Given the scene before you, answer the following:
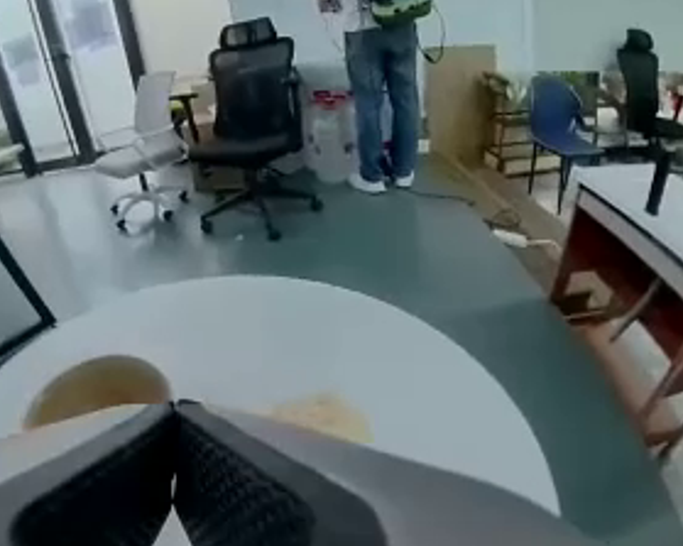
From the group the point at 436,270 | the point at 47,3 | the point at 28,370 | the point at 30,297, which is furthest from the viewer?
the point at 47,3

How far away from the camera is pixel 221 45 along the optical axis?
184.0cm

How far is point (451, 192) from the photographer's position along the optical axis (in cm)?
224.3

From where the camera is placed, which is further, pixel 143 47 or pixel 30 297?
pixel 143 47

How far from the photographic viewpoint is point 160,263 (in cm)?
163.1

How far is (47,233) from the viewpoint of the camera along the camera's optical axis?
1841 millimetres

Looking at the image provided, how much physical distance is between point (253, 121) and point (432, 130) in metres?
1.61

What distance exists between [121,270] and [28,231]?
1081 mm

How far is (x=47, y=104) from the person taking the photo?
2.46 meters

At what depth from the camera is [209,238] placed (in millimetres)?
1815

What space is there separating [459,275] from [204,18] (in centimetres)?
265.4

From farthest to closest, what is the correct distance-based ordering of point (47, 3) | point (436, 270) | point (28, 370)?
point (47, 3) > point (436, 270) > point (28, 370)

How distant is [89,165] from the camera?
2.88 meters

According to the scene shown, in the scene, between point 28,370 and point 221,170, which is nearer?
point 28,370

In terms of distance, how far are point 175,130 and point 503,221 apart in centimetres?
195.4

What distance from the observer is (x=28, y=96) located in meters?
2.36

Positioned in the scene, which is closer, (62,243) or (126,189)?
(62,243)

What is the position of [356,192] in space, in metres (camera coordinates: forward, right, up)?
(2.251, 0.099, 0.472)

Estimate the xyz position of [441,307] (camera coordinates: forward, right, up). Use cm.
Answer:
(145.4, 36.8, -12.6)

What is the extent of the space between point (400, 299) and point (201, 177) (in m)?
1.55

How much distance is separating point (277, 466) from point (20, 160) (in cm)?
420.2

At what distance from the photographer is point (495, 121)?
3.02m

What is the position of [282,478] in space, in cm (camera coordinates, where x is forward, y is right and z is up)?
(9.3, -1.2, -5.4)
